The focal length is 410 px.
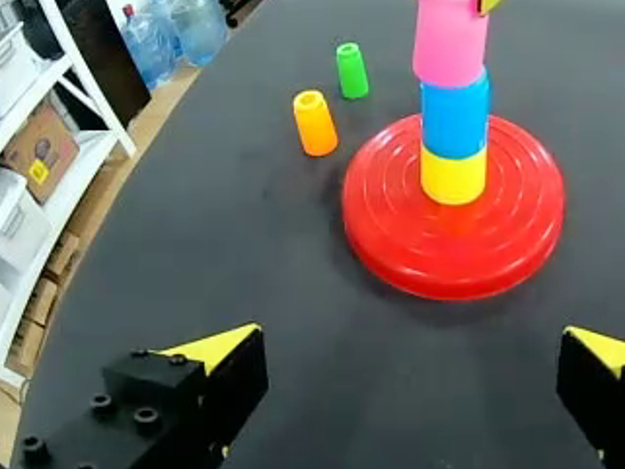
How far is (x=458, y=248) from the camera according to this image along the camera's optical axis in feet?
0.84

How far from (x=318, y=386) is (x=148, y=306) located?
6.26 inches

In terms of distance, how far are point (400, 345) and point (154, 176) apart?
0.31 metres

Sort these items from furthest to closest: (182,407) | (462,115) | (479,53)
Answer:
(462,115) → (479,53) → (182,407)

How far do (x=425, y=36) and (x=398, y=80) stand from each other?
0.23 metres

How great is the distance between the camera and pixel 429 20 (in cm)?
18.0

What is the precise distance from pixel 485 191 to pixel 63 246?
61.61 inches

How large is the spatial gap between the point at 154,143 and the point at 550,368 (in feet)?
1.48

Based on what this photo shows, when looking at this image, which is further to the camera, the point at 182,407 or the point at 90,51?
the point at 90,51

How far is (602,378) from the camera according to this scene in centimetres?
6.5

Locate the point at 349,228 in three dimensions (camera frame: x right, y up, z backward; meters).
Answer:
(0.027, 0.004, -0.298)

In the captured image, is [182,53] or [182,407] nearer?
[182,407]

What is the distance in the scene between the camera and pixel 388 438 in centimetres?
22.2

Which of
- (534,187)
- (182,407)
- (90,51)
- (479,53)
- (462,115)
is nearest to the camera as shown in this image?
(182,407)

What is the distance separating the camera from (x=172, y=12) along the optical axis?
1733 millimetres

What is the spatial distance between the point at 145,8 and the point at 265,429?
2.18 meters

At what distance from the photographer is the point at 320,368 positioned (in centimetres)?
25.9

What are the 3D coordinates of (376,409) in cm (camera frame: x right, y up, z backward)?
(3.4, -10.8, -23.4)

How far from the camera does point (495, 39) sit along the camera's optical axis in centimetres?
41.9

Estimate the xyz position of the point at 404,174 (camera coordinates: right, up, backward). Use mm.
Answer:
(69, 46, -303)

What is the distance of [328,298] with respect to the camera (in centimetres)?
28.7

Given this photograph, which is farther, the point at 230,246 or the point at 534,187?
the point at 230,246

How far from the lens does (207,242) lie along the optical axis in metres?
0.35
